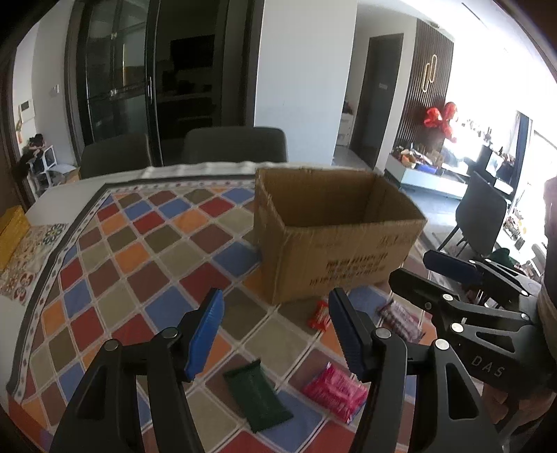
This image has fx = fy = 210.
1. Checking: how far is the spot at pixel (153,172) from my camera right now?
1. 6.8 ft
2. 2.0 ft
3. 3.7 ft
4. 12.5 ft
2
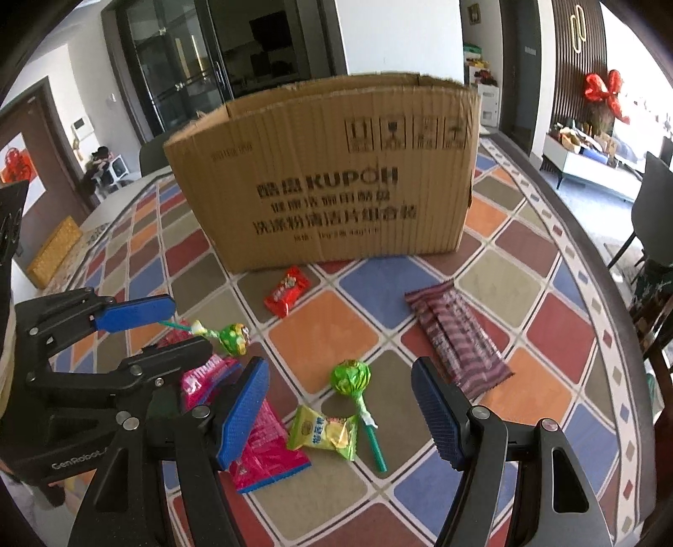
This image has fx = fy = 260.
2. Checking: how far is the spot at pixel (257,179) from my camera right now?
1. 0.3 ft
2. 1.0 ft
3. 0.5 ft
3
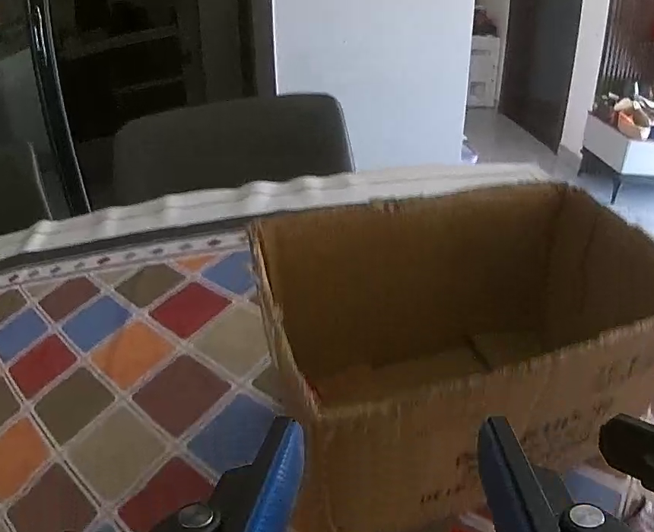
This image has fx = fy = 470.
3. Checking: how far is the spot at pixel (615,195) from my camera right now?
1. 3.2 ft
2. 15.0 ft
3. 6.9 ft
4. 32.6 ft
3
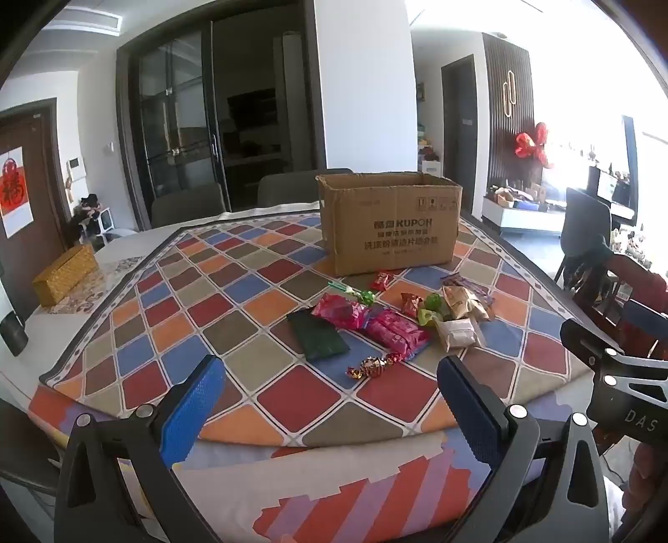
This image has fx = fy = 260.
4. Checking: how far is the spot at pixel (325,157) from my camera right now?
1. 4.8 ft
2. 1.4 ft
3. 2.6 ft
1
